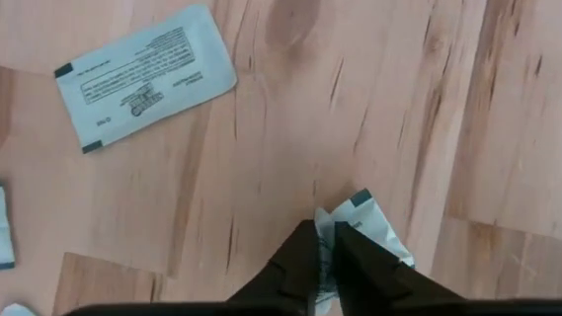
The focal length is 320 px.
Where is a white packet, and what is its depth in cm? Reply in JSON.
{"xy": [161, 70], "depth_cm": 11.1}
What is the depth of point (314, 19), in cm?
10.9
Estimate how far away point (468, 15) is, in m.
0.106
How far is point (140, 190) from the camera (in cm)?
11.1
